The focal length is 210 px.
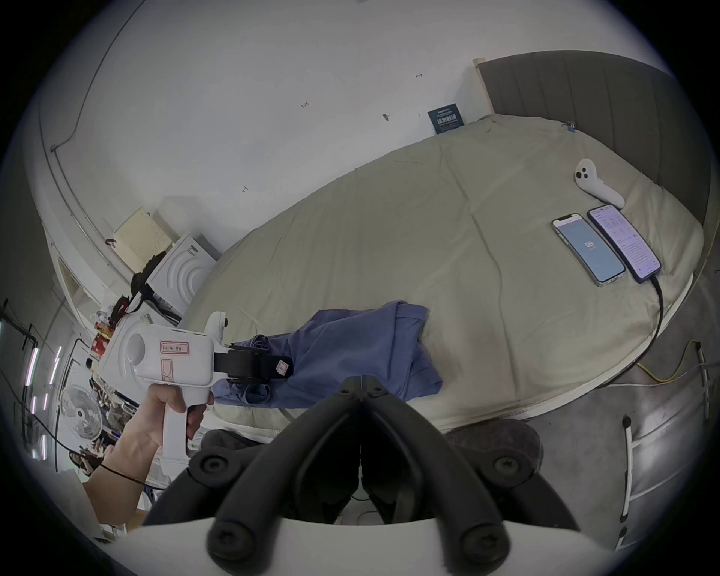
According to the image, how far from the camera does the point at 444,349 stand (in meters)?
0.24

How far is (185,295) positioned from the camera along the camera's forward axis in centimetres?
113.4

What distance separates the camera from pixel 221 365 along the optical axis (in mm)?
217

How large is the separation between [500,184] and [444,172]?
18.5cm

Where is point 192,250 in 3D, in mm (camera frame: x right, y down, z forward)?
(-1276, -289, 1276)

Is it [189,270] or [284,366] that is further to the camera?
[189,270]

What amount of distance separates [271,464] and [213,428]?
0.60 meters

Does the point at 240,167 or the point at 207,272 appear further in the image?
the point at 207,272

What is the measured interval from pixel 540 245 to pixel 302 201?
1108mm

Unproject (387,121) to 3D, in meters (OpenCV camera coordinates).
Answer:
(0.149, -0.898, 0.911)

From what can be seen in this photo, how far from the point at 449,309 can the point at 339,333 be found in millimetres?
153

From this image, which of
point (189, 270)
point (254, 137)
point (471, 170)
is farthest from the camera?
point (189, 270)

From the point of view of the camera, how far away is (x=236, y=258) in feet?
3.40

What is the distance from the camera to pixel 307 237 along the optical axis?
0.66 metres

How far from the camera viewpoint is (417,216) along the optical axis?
0.44 m

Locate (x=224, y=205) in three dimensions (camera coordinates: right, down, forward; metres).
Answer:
(-0.985, -0.599, 1.266)

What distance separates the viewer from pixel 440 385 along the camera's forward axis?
0.668 ft

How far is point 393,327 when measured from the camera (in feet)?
0.81

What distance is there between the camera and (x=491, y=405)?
0.17 m

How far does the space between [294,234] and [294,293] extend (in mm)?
356

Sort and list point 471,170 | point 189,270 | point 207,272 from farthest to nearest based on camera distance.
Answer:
point 207,272, point 189,270, point 471,170

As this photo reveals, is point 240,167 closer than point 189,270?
Yes

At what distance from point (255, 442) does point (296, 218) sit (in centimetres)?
85.2
